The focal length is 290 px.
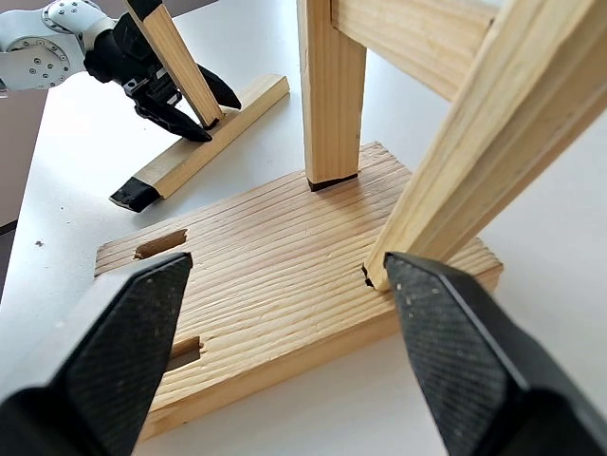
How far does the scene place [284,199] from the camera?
20.9 cm

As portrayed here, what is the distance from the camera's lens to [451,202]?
0.090m

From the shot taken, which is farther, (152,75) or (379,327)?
(152,75)

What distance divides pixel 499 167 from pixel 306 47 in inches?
4.62

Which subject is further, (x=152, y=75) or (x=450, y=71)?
(x=152, y=75)

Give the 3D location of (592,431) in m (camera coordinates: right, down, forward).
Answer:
(0.043, 0.027, 0.040)

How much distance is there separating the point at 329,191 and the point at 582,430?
0.178 m

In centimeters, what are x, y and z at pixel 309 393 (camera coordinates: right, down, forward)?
(0.6, 7.8, 15.1)

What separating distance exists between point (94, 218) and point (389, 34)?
0.943 ft

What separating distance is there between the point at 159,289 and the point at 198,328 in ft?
0.292

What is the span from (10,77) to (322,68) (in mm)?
324

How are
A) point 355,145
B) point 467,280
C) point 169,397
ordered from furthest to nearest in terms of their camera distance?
1. point 355,145
2. point 169,397
3. point 467,280

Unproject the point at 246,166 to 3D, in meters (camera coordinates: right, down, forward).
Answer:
(-0.051, -0.075, 0.280)

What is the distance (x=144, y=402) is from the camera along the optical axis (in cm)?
7.3

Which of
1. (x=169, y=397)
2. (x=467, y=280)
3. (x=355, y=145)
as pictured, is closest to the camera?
(x=467, y=280)

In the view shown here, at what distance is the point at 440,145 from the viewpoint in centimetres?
8.4

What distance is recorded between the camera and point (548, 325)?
14.9cm

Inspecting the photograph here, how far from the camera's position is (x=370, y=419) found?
0.457ft

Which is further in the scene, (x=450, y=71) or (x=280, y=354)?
(x=280, y=354)

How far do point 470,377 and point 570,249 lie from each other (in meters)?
0.168

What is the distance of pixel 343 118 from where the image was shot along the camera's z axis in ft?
0.574

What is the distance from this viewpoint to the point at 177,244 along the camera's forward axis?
21.3 centimetres

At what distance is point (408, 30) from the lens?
0.100m
